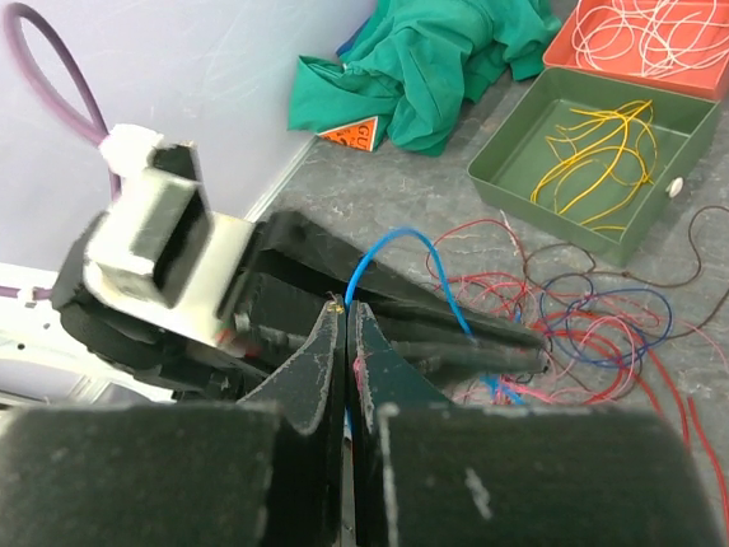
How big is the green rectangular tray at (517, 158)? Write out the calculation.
Physical size ≈ 19.4 cm
Edge pixels: (552, 233), (624, 83)
Apparent size = sqrt((624 - 552)^2 + (233 - 83)^2) = 166 px
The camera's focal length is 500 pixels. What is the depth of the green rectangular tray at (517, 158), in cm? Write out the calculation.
Depth = focal length * physical size / apparent size = 500 * 19.4 / 166 = 58.4 cm
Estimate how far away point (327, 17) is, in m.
0.84
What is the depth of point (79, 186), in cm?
68.9
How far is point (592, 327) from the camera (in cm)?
50.6
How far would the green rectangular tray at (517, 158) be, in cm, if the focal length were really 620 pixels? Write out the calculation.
Depth = focal length * physical size / apparent size = 620 * 19.4 / 166 = 72.5 cm
